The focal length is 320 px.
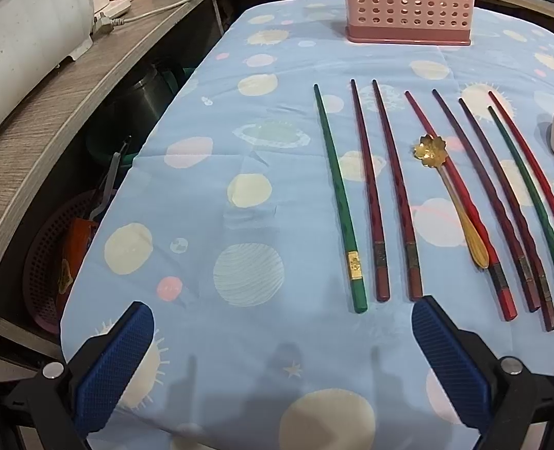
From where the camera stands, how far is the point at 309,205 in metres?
0.226

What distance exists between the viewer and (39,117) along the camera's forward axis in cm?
26.2

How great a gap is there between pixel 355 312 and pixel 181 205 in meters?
0.154

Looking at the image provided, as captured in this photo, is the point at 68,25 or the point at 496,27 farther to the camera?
the point at 496,27

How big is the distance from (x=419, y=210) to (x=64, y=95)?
1.220 feet

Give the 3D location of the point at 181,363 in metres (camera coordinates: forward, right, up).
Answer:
(0.176, -0.059, -0.085)

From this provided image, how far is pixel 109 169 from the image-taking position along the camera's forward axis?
0.486 m

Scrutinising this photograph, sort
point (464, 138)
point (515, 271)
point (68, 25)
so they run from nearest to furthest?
point (515, 271)
point (464, 138)
point (68, 25)

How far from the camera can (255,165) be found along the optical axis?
10.07 inches

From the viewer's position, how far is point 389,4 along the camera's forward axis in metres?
0.307

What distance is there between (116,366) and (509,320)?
0.679 feet

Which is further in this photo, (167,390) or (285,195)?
(285,195)

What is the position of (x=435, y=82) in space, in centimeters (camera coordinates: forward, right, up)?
(28.7, 17.1, 15.2)

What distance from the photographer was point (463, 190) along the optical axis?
0.208m

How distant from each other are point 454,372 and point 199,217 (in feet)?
0.658

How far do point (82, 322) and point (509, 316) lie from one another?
0.293 m

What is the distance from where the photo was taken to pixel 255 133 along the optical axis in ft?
0.915

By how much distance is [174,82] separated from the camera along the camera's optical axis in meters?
0.635

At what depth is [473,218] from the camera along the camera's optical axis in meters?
0.194

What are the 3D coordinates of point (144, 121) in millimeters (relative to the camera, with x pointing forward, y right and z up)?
(551, -258, 197)

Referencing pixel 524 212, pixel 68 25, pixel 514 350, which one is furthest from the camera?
pixel 68 25

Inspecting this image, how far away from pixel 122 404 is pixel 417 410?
17.8 centimetres
